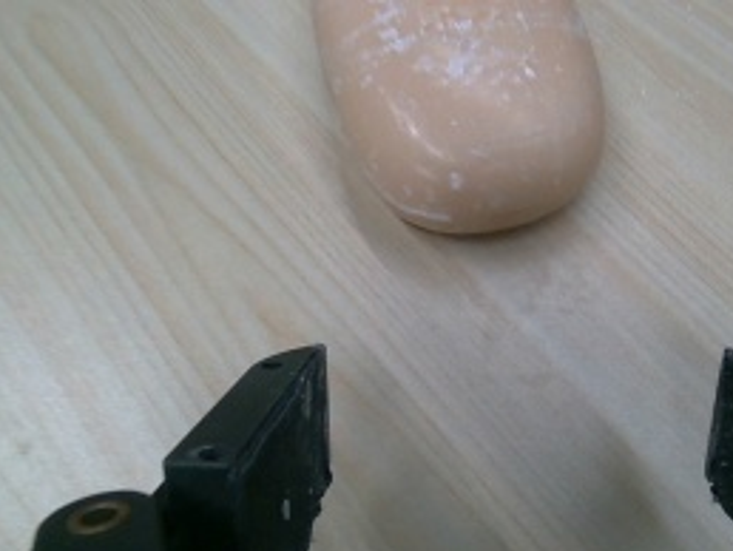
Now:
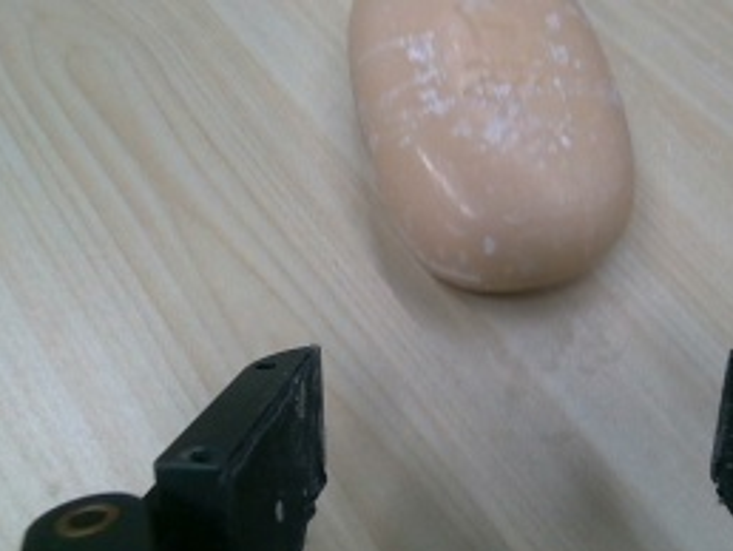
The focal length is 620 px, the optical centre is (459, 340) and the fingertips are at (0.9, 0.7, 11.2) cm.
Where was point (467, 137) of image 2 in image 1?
[429, 72]
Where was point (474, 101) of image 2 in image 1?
[435, 36]
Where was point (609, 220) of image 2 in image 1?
[579, 151]
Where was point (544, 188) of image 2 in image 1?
[509, 120]
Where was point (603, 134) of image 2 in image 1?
[569, 66]
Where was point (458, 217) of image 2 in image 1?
[423, 153]
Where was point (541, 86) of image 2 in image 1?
[503, 20]
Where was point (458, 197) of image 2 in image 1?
[422, 133]
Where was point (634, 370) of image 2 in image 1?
[615, 309]
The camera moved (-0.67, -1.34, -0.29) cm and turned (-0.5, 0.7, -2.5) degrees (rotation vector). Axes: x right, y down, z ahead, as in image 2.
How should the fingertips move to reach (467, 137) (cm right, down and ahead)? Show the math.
Match in image 1: (429, 72)
Lens distortion: small
Corrected for the turn = (429, 72) rotated by (0.5, -0.7, 2.5) degrees = (433, 64)
Parallax in y = 64 - 137 = -73 px
Pixels from centre = 64 - 340 = -276 px
Depth = (focal length * move down - pixels from centre * move ahead) / parallax = (620 * (-1.34) - (-276) * (-0.29)) / (-73) = (-830.8 - 80.04) / (-73) = -910.84 / (-73) = 12.5 cm
Right of the camera = (x - centre x) * depth / focal length = (467 - 459) * 12.5 / 620 = 0.2 cm
Down from the camera = (y - centre y) * depth / focal length = (137 - 340) * 12.5 / 620 = -4.1 cm
From the fingertips = (right, down, depth) - fingertips = (0.2, -4.1, 12.5) - (0.9, 0.7, 11.2) = (-0.7, -4.8, 1.3) cm
Would the fingertips close on that exact spot? no
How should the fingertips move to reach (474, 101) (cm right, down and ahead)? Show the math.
Match in image 1: (435, 36)
Lens distortion: small
Corrected for the turn = (435, 36) rotated by (0.5, -0.7, 2.5) degrees = (441, 28)
Parallax in y = 28 - 101 = -73 px
Pixels from centre = 28 - 340 = -312 px
Depth = (focal length * move down - pixels from centre * move ahead) / parallax = (620 * (-1.34) - (-312) * (-0.29)) / (-73) = (-830.8 - 90.48) / (-73) = -921.28 / (-73) = 12.6 cm
Right of the camera = (x - centre x) * depth / focal length = (474 - 459) * 12.6 / 620 = 0.3 cm
Down from the camera = (y - centre y) * depth / focal length = (101 - 340) * 12.6 / 620 = -4.9 cm
From the fingertips = (right, down, depth) - fingertips = (0.3, -4.9, 12.6) - (0.9, 0.7, 11.2) = (-0.6, -5.6, 1.4) cm
Would the fingertips close on that exact spot? no
